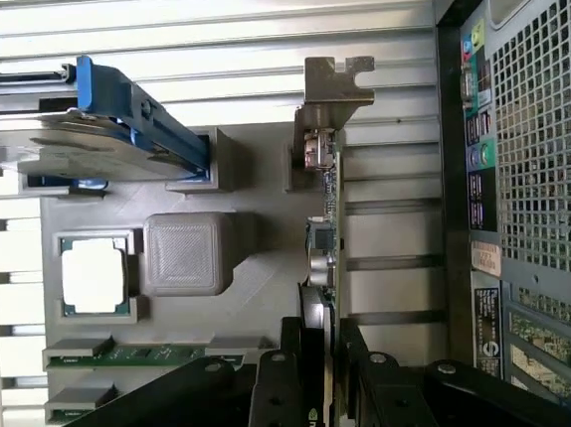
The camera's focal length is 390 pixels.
Which is at a greater distance from the camera, the spot at (52, 78) or the spot at (76, 282)? Tell me briefly. -> The spot at (76, 282), by depth.
Please tell me the depth of the spot at (255, 300) as seen from the camera. Tell me briefly. -> 27.5 cm, roughly.
Is there a small square silver chip in view? Write 1 for yes and 0 for no. -> 1
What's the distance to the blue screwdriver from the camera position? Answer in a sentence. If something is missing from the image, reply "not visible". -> not visible
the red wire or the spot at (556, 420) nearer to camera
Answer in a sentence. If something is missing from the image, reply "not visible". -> not visible
